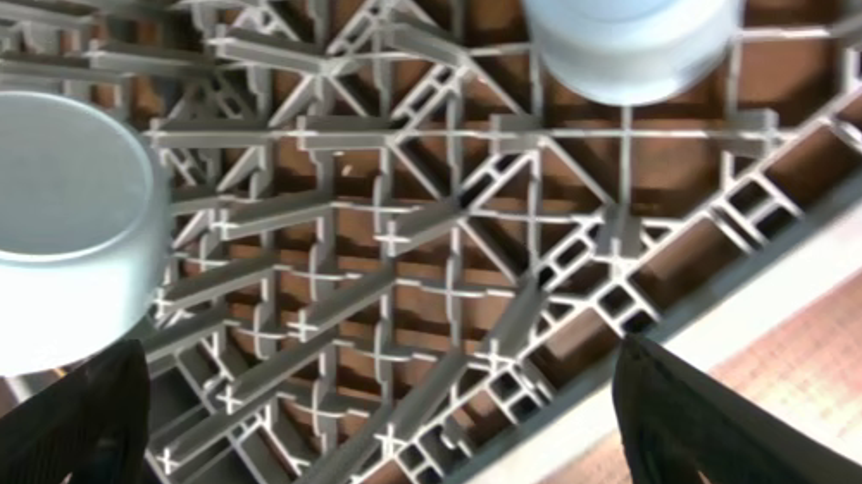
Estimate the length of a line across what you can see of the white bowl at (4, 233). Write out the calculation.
True span ≈ 10.9 cm
Edge pixels: (5, 90), (5, 376)
Span in the image = 376 - 90 = 286 px
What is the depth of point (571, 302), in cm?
24.6
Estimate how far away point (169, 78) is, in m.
0.334
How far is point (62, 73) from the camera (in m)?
0.320
